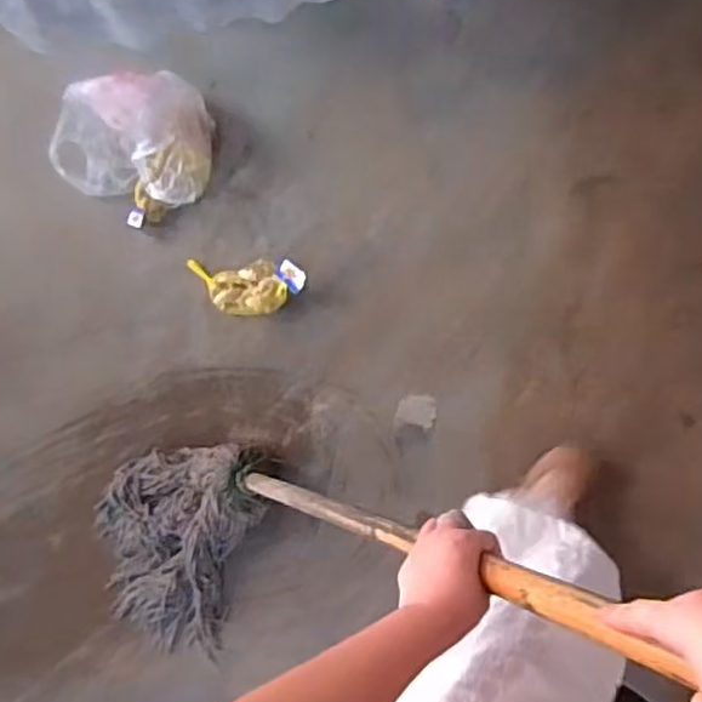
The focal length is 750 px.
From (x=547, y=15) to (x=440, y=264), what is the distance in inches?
21.62

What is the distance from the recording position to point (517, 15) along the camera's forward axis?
1.44 metres

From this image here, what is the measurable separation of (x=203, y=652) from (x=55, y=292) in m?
0.75

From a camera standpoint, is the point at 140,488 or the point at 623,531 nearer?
the point at 623,531

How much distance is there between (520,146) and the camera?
137.7cm

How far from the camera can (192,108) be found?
4.647 ft

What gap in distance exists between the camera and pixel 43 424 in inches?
59.79

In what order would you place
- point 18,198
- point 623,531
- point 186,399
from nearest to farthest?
point 623,531, point 186,399, point 18,198

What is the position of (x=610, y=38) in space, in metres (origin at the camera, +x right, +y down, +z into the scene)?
(0.498, -0.599, 1.406)

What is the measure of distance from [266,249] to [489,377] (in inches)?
19.29

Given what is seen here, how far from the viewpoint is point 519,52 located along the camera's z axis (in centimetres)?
142.9

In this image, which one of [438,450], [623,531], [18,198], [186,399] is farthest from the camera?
[18,198]

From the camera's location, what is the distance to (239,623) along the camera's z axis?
54.30 inches

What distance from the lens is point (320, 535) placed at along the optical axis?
133.4cm

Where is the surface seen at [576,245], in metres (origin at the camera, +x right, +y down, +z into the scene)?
(0.405, -0.189, 1.317)

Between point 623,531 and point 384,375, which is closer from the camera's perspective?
point 623,531

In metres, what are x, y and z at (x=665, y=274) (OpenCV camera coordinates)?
(0.549, -0.133, 1.275)

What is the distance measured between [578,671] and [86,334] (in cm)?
118.0

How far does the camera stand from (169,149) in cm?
139.9

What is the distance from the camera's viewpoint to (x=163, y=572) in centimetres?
139.1

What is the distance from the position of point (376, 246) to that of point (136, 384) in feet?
1.79

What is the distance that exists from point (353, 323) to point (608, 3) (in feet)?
2.59

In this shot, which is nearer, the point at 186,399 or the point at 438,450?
the point at 438,450
